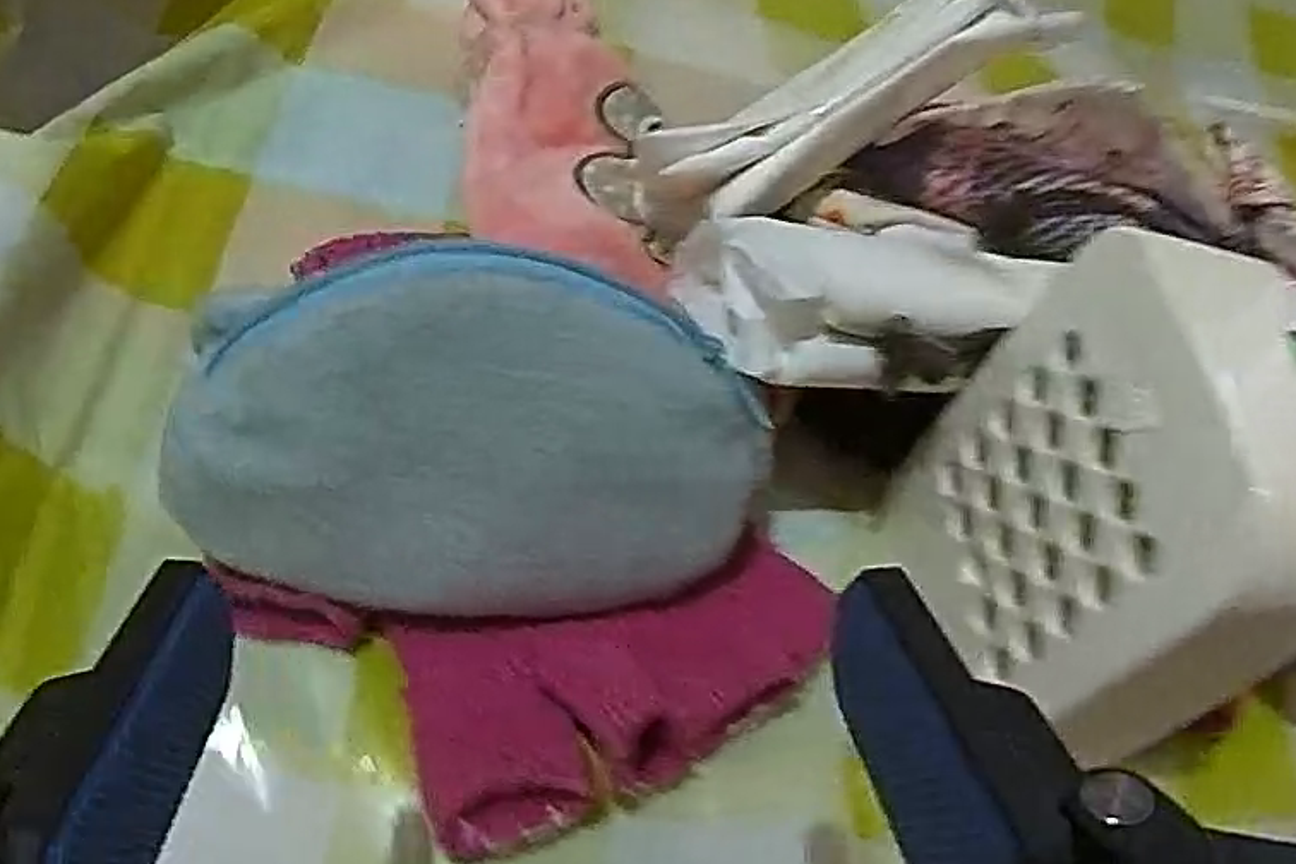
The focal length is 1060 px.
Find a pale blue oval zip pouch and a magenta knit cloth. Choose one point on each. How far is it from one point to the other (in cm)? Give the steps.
Pale blue oval zip pouch: at (444, 424), depth ≈ 18.8 cm
Magenta knit cloth: at (664, 679), depth ≈ 20.6 cm
Offset in the image plane ≈ 7.0 cm
Depth offset = 20.6 - 18.8 = 1.8 cm
Straight-line distance = √(offset in the image plane² + depth offset²) = √(7.0² + 1.8²) = 7.2 cm
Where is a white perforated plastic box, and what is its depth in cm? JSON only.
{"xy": [1149, 501], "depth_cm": 16.5}
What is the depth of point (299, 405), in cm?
18.4
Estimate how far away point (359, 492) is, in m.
0.188
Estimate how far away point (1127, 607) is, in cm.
16.5
